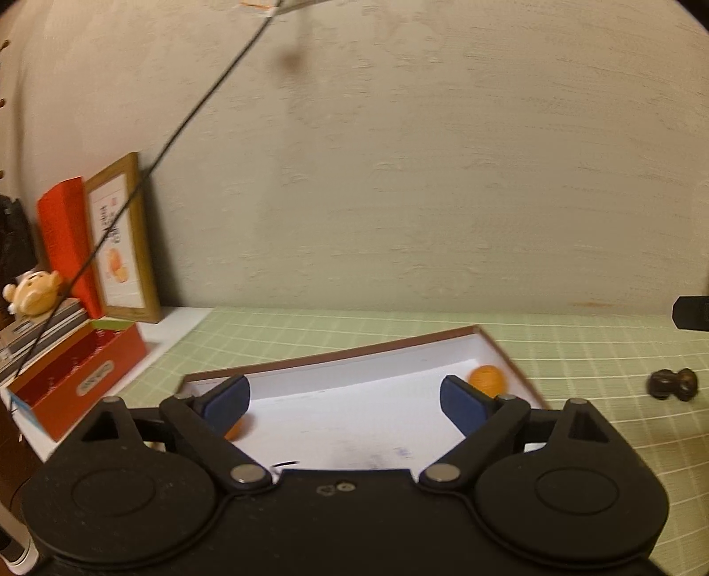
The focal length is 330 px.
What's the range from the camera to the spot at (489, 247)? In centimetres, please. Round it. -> I'd say 42 centimetres.
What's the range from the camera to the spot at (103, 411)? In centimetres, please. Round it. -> Somewhere near 7 centimetres.
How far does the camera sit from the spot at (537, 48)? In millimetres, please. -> 277 millimetres.
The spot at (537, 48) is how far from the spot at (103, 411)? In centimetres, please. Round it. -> Roughly 52 centimetres.
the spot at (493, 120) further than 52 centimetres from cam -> No.
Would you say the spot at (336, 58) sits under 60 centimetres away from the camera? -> Yes.
